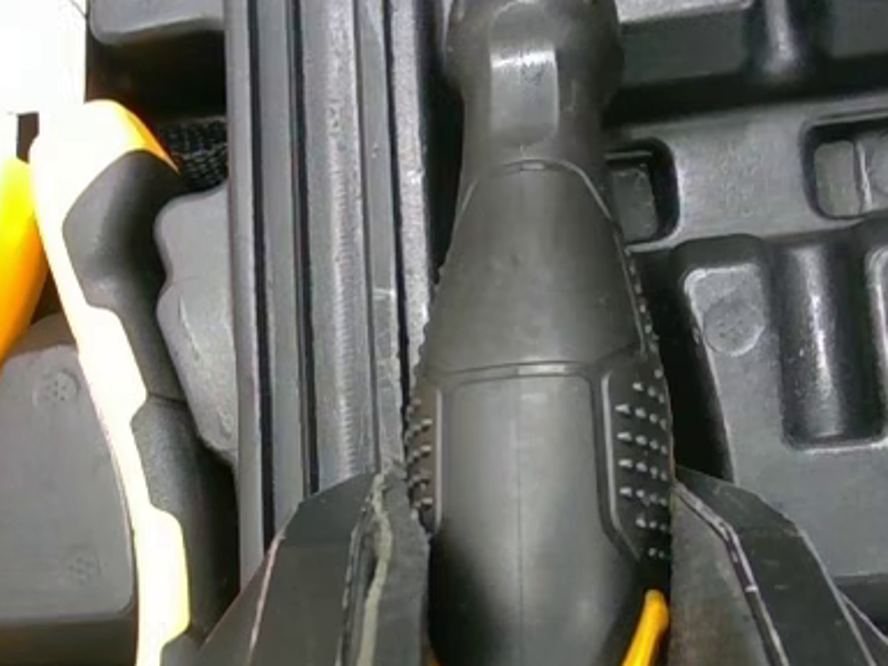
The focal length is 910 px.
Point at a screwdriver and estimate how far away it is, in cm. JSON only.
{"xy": [539, 412], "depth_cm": 8.4}
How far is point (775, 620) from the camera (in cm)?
6.7
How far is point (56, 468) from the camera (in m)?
0.12
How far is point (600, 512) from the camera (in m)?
0.08
